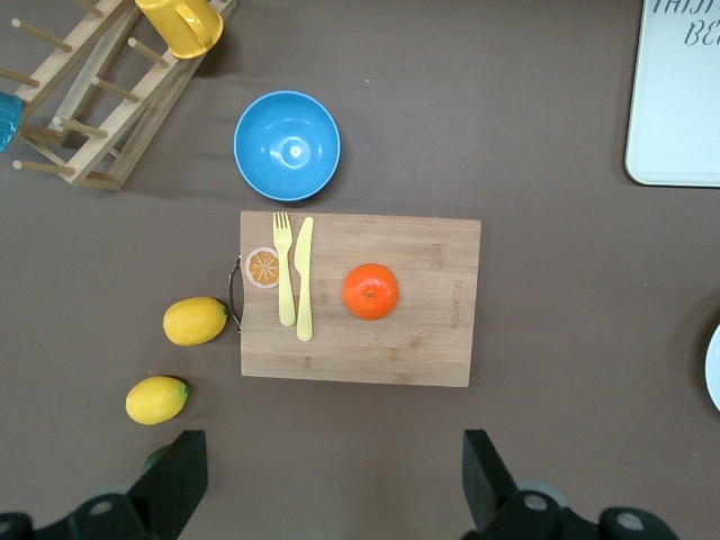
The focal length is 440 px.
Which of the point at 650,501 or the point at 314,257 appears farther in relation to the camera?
the point at 650,501

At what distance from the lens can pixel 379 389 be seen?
2.093 ft

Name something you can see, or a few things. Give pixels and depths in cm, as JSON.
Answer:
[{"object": "orange", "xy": [370, 291], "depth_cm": 55.0}]

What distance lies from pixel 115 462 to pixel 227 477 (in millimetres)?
177

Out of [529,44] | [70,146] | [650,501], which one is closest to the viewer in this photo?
[529,44]

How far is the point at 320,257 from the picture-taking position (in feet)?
1.98

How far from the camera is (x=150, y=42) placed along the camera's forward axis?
1.913 ft

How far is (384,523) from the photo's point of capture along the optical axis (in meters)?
0.67

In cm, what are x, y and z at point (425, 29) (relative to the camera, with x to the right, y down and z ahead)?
(8.2, -32.3, 57.1)

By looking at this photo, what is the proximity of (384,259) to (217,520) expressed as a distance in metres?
0.48

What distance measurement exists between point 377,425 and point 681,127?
58.4 cm

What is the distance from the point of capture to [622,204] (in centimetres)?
59.1

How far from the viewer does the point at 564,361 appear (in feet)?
2.04

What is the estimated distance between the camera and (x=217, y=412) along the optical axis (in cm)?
65.2

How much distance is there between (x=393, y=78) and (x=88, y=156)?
0.40m

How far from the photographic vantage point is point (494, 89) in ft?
1.90

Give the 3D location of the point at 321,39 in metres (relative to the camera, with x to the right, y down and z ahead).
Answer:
(-0.057, -0.313, 0.577)
